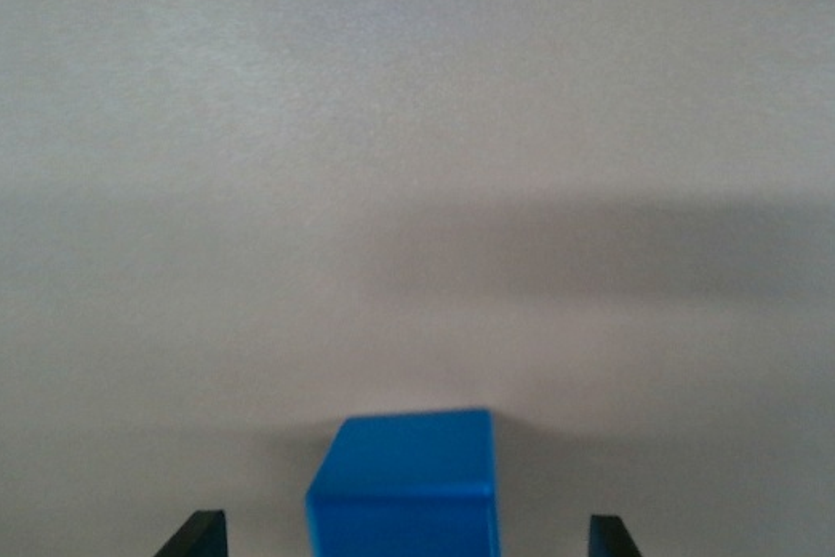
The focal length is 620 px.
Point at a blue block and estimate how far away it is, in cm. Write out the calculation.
Pixel: (408, 530)
Opposite edges: (311, 539), (497, 527)
Size in the image = sqrt((497 - 311)**2 + (539 - 527)**2) = 186 px
Real size ~ 4.9 cm
Distance from the camera = focal length * real size / size in the image = 620 * 4.9 / 186 = 16.3 cm
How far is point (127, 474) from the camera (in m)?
0.211
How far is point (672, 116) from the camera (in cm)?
17.6
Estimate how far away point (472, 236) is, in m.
0.186
